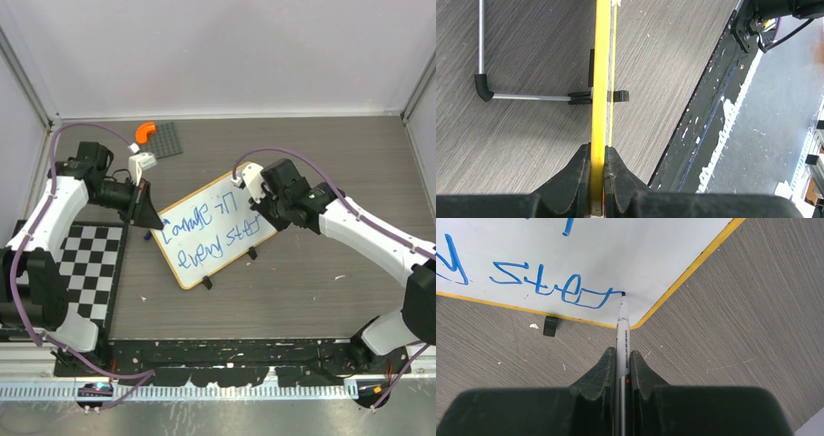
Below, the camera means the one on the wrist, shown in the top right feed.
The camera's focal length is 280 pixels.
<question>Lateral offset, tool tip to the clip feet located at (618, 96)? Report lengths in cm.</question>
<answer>2.3 centimetres right</answer>
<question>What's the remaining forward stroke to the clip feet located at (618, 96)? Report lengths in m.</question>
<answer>0.146 metres</answer>
